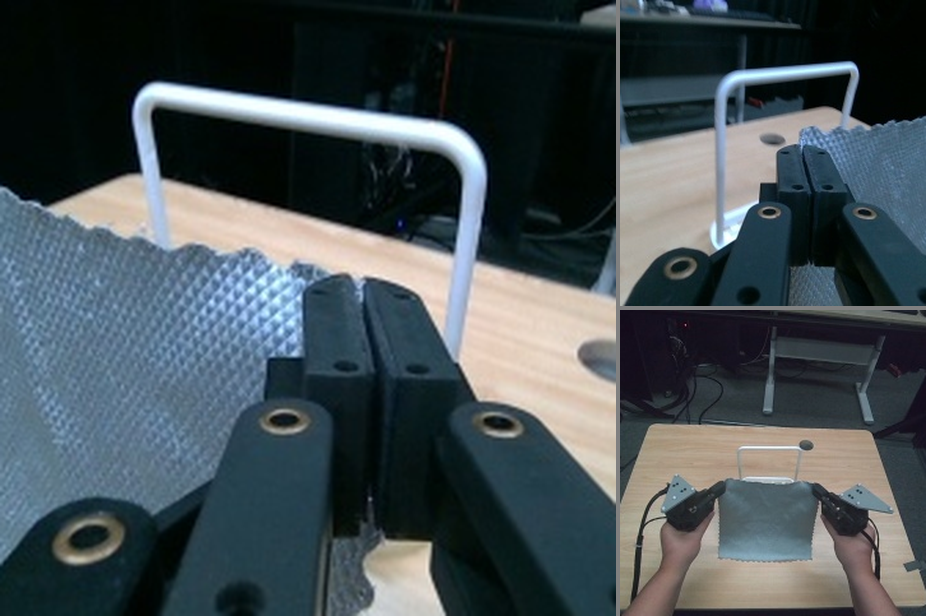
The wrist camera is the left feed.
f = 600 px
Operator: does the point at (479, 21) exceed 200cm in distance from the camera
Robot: no
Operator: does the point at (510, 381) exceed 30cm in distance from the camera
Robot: yes
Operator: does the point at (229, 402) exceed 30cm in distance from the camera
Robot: no
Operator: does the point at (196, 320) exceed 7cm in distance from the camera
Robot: yes
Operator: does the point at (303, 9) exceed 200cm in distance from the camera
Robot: no
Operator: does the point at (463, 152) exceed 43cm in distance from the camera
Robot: no
